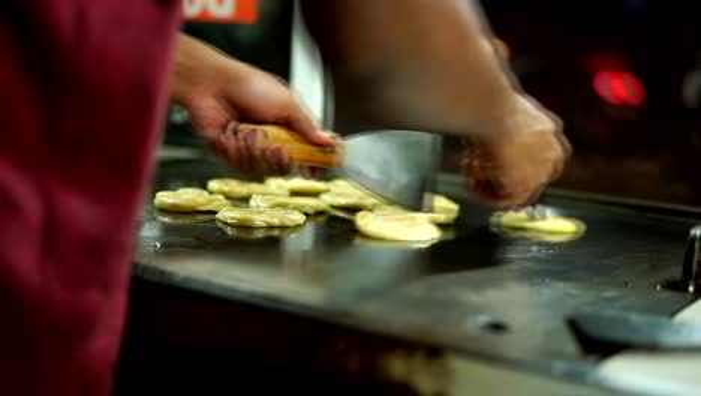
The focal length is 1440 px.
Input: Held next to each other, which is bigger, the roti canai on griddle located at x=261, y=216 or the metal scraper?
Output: metal scraper
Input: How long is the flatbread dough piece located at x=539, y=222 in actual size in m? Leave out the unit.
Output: 0.09
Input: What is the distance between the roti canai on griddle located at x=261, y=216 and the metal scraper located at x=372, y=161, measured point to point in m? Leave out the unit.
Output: 0.13
